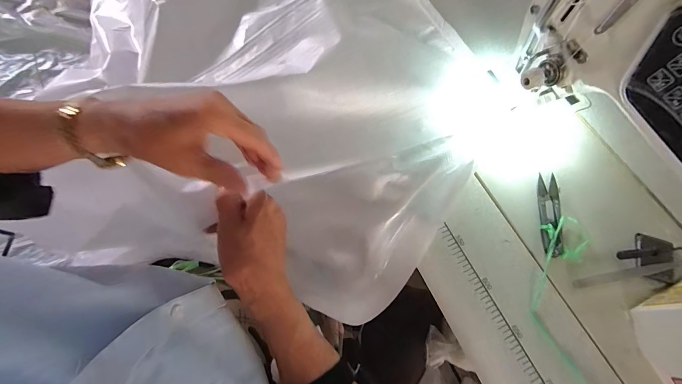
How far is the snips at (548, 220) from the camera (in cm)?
35.5
